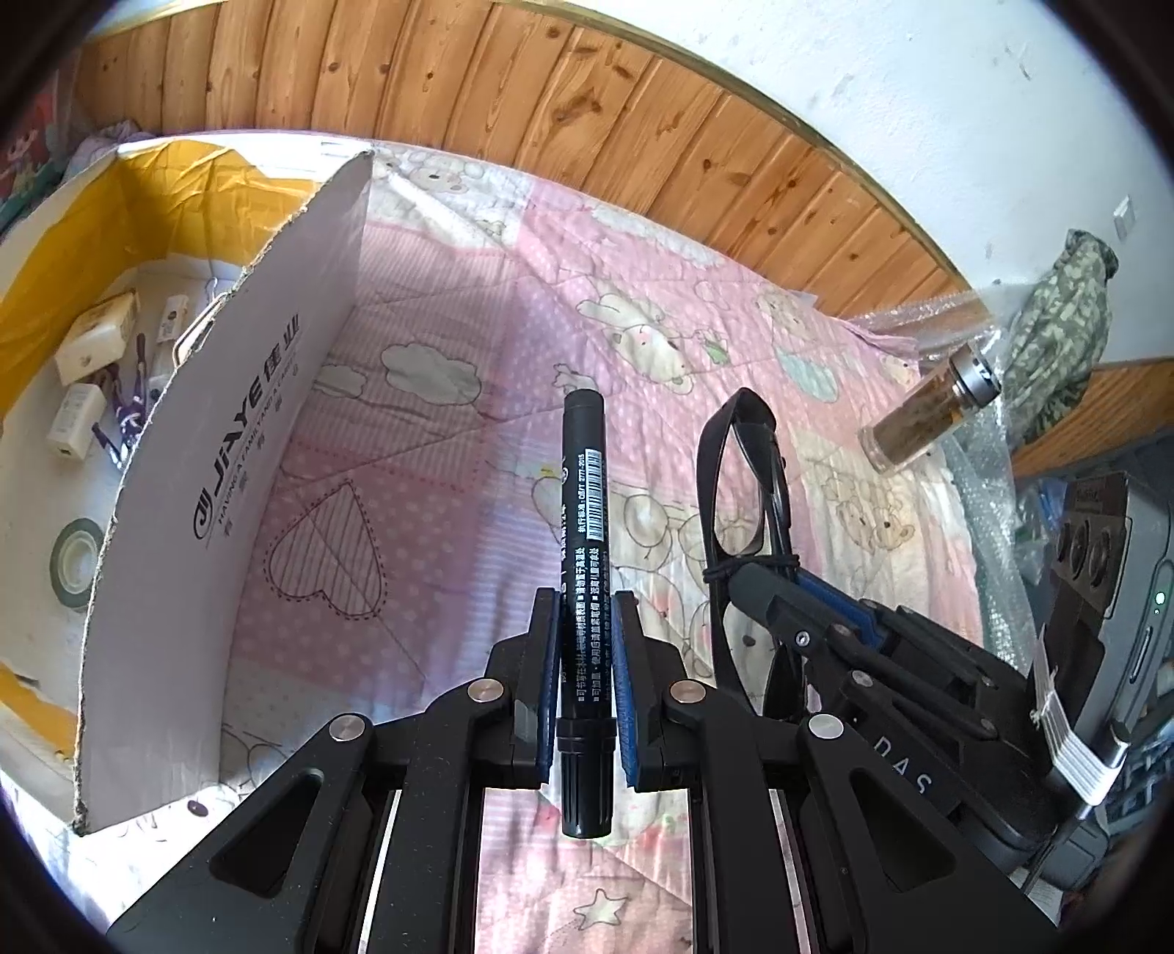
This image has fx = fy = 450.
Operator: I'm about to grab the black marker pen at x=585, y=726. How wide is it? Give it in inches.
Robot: 0.5 in
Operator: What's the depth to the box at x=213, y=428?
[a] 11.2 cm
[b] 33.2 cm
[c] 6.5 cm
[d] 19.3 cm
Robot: [a] 11.2 cm
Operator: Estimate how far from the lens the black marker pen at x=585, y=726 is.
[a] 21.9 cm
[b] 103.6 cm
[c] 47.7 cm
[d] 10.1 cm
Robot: [d] 10.1 cm
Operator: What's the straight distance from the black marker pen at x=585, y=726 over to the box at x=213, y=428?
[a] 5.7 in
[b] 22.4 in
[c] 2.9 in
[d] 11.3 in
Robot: [a] 5.7 in
